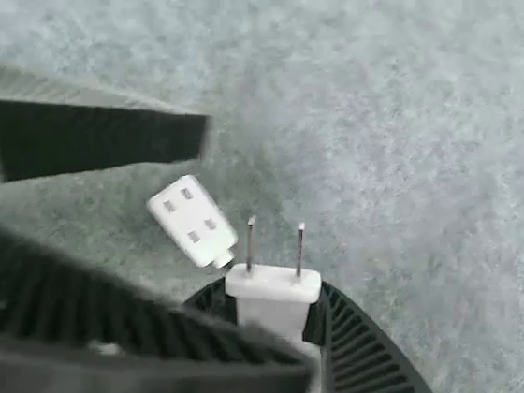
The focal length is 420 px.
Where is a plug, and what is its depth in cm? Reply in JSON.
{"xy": [272, 283], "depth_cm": 12.8}
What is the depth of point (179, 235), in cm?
25.3
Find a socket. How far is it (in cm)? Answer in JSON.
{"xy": [192, 224], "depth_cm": 25.2}
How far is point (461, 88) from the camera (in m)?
0.305
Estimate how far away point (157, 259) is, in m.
0.262
